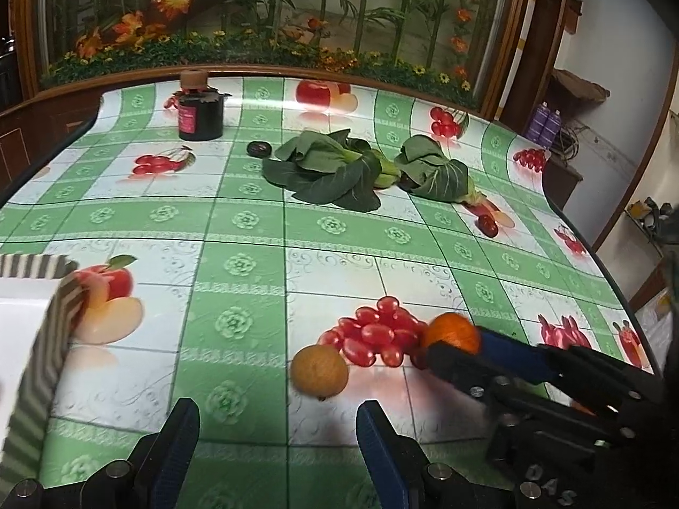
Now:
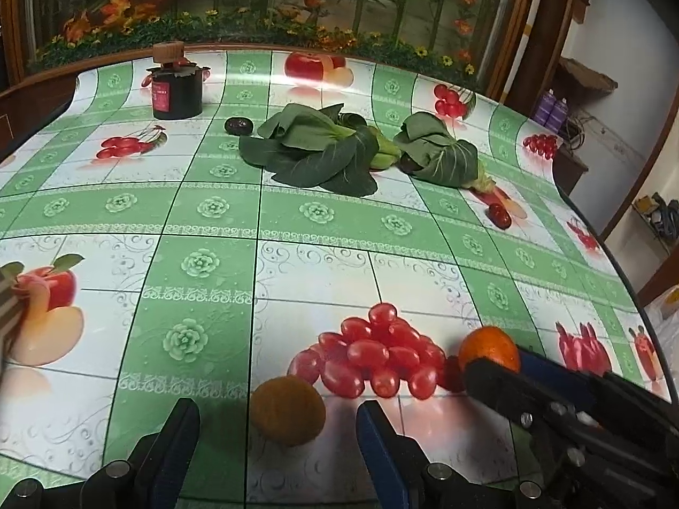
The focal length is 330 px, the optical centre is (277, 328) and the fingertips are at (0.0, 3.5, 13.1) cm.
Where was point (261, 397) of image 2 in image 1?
[296, 364]
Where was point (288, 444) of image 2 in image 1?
[320, 399]
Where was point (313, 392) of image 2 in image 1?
[337, 360]
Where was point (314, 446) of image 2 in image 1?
[340, 401]
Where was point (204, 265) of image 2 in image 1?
[243, 266]
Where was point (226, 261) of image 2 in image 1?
[261, 263]
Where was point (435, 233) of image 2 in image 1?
[430, 242]
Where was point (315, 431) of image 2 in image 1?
[340, 389]
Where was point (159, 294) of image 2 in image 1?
[208, 288]
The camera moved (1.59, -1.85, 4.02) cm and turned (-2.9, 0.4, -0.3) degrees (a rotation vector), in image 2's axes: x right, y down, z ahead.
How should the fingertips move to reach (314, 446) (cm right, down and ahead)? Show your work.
Match in image 1: (340, 401)
Lens distortion: small
With the camera's turn undone = (340, 401) rotated by (2.9, -0.4, 0.3) degrees = (337, 384)
Disparity in y = 384 - 446 = -62 px
Pixels from centre = 384 - 328 = 56 px
Depth = (focal length * move down - pixels from centre * move ahead) / disparity = (330 * (-1.85) - 56 * 4.02) / (-62) = (-610.5 - 225.12) / (-62) = -835.62 / (-62) = 13.5 cm
Right of the camera: about 1.6 cm
Down from the camera: about 5.1 cm
Offset = (right, down, depth) - fingertips = (1.6, 5.1, 13.5) - (0.0, 3.5, 13.1) = (1.6, 1.6, 0.4) cm
Between the fingers? maybe
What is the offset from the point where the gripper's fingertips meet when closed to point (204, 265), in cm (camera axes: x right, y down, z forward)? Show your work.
Match in image 1: (243, 266)
Lens distortion: small
With the camera's turn undone = (243, 266) rotated by (2.9, -0.4, 0.3) degrees = (241, 248)
Disparity in x = 241 - 204 = 37 px
Pixels from centre = 241 - 277 = -36 px
Depth = (focal length * move right - pixels from centre * move ahead) / disparity = (330 * 1.59 - (-36) * 4.02) / 37 = (524.7 - (-144.72)) / 37 = 669.42 / 37 = 18.1 cm
Right of the camera = (x - centre x) * depth / focal length = (204 - 277) * 18.1 / 330 = -4.0 cm
Down from the camera = (y - centre y) * depth / focal length = (265 - 328) * 18.1 / 330 = -3.5 cm
Offset = (right, down, depth) - fingertips = (-4.0, -3.5, 18.1) - (0.0, 3.5, 13.1) = (-4.0, -7.0, 5.0) cm
Between the fingers? no
